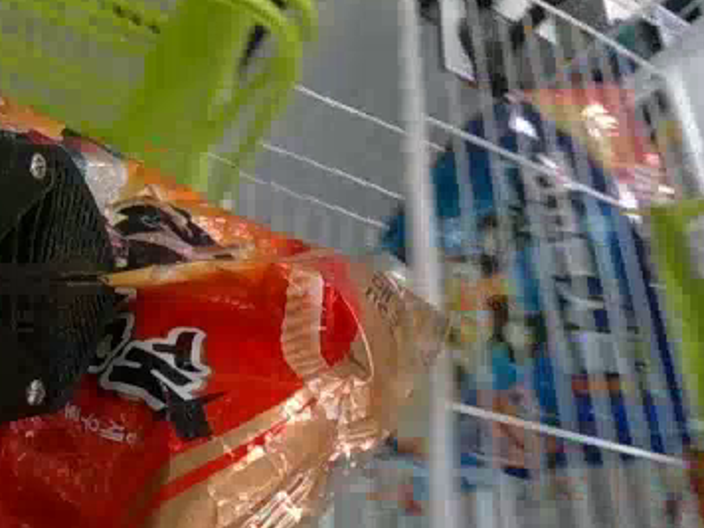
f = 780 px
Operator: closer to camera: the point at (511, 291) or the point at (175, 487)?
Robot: The point at (175, 487).
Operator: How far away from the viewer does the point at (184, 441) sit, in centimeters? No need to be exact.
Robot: Around 16cm.
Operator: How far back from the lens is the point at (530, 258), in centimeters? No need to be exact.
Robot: Around 50cm.
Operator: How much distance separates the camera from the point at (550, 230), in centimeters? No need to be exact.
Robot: Around 50cm.
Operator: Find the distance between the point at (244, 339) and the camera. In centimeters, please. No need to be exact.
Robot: Around 17cm.
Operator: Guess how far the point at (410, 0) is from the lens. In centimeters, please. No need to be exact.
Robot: Around 45cm.
